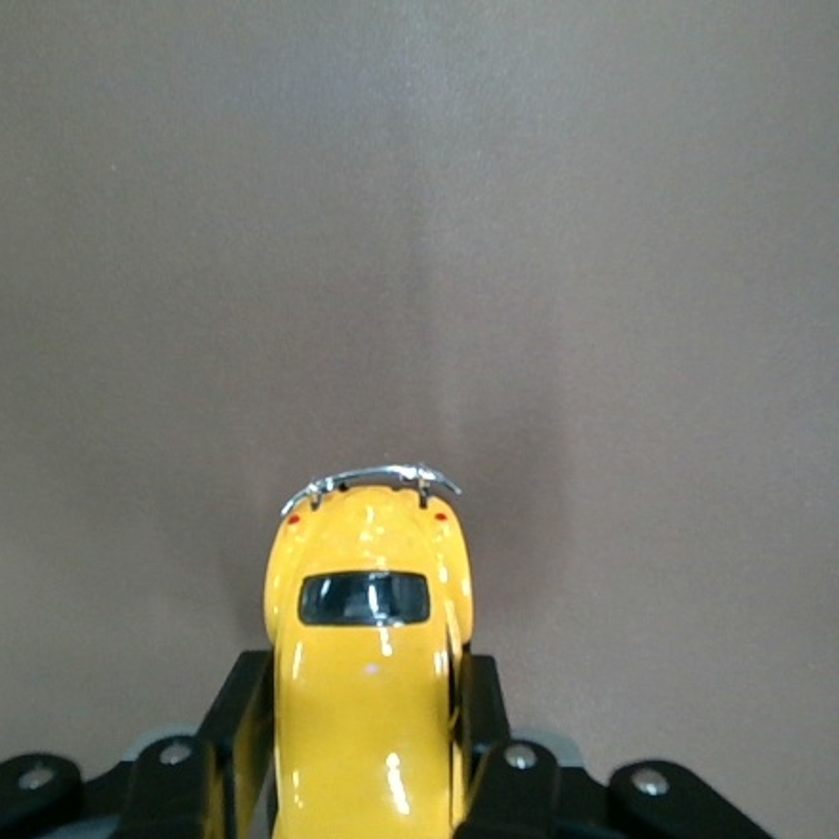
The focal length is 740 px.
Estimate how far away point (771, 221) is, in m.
0.176
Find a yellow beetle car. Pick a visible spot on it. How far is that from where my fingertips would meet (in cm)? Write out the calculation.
Where the fingertips would meet: pixel (371, 697), depth: about 16.4 cm
Yellow beetle car: pixel (366, 602), depth: about 14.7 cm
Ahead = object depth - fingertip depth = 14.7 - 16.4 = -1.7 cm
Right of the fingertips: about 0.0 cm
Down from the fingertips: about -2.5 cm
Straight-line distance = sqrt(ahead^2 + right^2 + down^2) = sqrt((-1.7)^2 + 0.0^2 + (-2.5)^2) = 3.0 cm
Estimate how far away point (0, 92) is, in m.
0.171
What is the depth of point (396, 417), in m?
0.175
